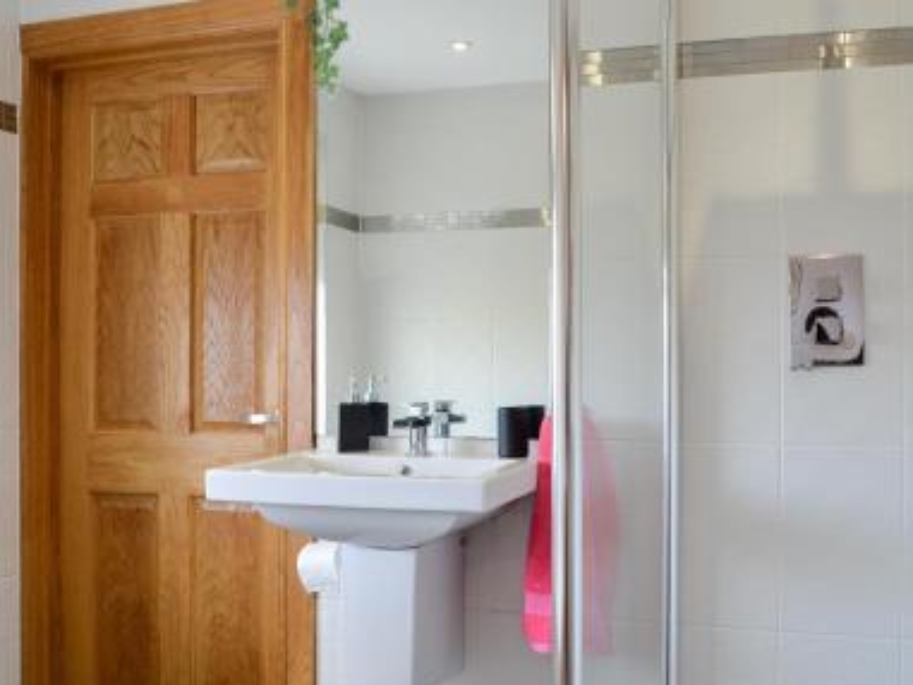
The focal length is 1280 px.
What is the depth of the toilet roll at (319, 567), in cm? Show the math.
Edges: (317, 541), (317, 593)
True size ≈ 11.9 cm
Size in pixels = 593 - 541 = 52 px
Distance from the camera = focal length * true size / size in pixels = 1280 * 11.9 / 52 = 292.9 cm
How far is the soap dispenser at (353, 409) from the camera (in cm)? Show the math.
Edges: (355, 376), (352, 453)
True size ≈ 18.4 cm
Size in pixels = sqrt((355 - 352)^2 + (453 - 376)^2) = 77 px
Distance from the camera = focal length * true size / size in pixels = 1280 * 18.4 / 77 = 305.9 cm
